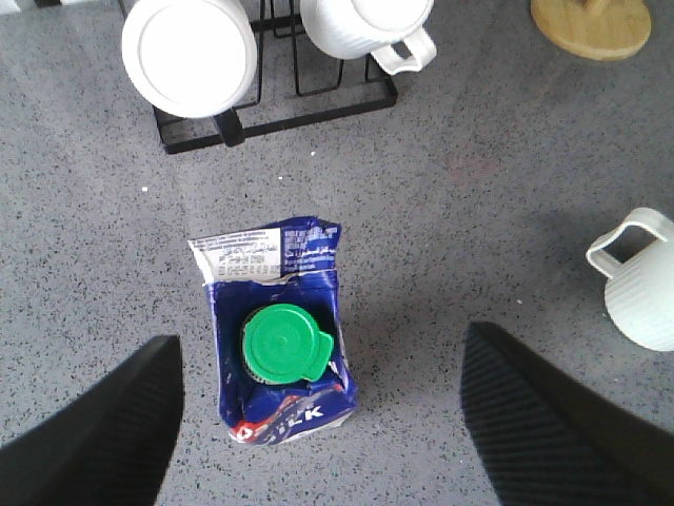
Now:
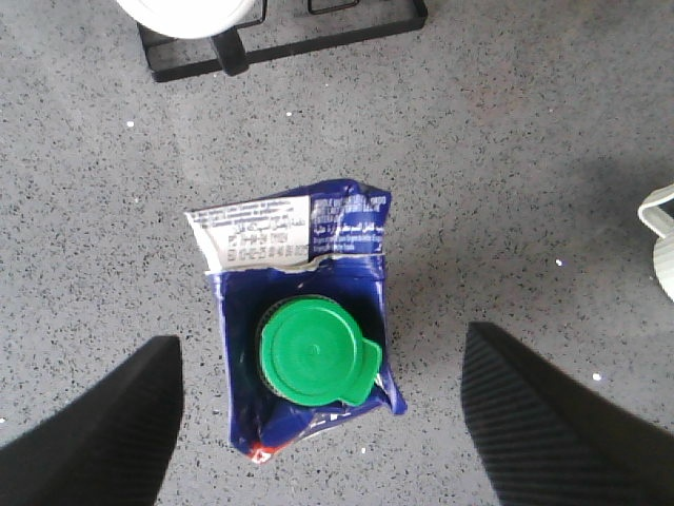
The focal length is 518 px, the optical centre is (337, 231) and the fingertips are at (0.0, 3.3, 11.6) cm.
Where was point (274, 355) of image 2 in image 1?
[253, 346]
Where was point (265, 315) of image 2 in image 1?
[247, 319]
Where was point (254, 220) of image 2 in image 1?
[238, 246]
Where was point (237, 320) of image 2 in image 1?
[226, 322]
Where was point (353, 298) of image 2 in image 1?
[314, 305]
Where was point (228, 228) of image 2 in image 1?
[219, 251]
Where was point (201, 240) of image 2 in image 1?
[199, 260]
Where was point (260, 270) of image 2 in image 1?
[243, 282]
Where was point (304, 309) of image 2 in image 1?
[275, 311]
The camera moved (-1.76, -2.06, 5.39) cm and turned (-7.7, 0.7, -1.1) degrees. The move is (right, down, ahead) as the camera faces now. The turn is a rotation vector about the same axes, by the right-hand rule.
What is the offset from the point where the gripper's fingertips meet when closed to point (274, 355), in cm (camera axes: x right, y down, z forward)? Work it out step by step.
Same point in image 1: (253, 346)
Lens distortion: small
Corrected for the turn = (253, 346) rotated by (7.7, -0.7, 1.1) degrees = (247, 273)
Parallax in y = 273 − 355 = -82 px
Pixels from centre = 273 − 231 = 42 px
Depth = (focal length × move down − pixels from centre × move ahead) / parallax = (518 × (-2.06) − 42 × 5.39) / (-82) = (-1067.08 − 226.38) / (-82) = -1293.46 / (-82) = 15.8 cm
Right of the camera = (x − centre x) × depth / focal length = (274 − 337) × 15.8 / 518 = -1.9 cm
Down from the camera = (y − centre y) × depth / focal length = (355 − 231) × 15.8 / 518 = 3.8 cm
Offset = (right, down, depth) − fingertips = (-1.9, 3.8, 15.8) − (0.0, 3.3, 11.6) = (-1.9, 0.5, 4.2) cm
Is that point where the fingertips would close? no
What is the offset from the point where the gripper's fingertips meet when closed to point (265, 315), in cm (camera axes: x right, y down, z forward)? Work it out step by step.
Same point in image 1: (247, 319)
Lens distortion: small
Corrected for the turn = (247, 319) rotated by (7.7, -0.7, 1.1) degrees = (241, 247)
Parallax in y = 247 − 315 = -68 px
Pixels from centre = 247 − 231 = 16 px
Depth = (focal length × move down − pixels from centre × move ahead) / parallax = (518 × (-2.06) − 16 × 5.39) / (-68) = (-1067.08 − 86.24) / (-68) = -1153.32 / (-68) = 17.0 cm
Right of the camera = (x − centre x) × depth / focal length = (265 − 337) × 17.0 / 518 = -2.4 cm
Down from the camera = (y − centre y) × depth / focal length = (315 − 231) × 17.0 / 518 = 2.8 cm
Offset = (right, down, depth) − fingertips = (-2.4, 2.8, 17.0) − (0.0, 3.3, 11.6) = (-2.4, -0.5, 5.4) cm
Is that point where the fingertips would close? no
